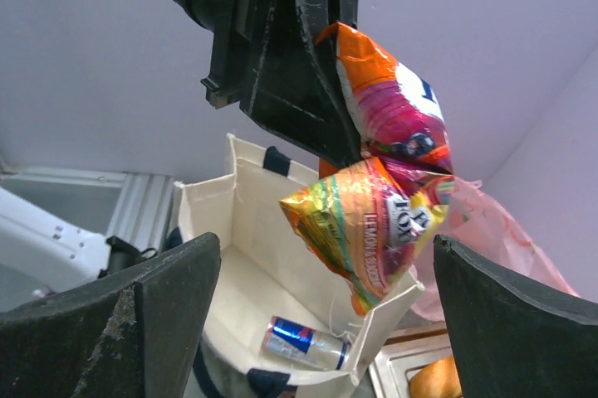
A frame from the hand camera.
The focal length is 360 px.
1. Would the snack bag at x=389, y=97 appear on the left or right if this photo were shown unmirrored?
Right
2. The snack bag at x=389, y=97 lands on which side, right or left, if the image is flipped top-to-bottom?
Right
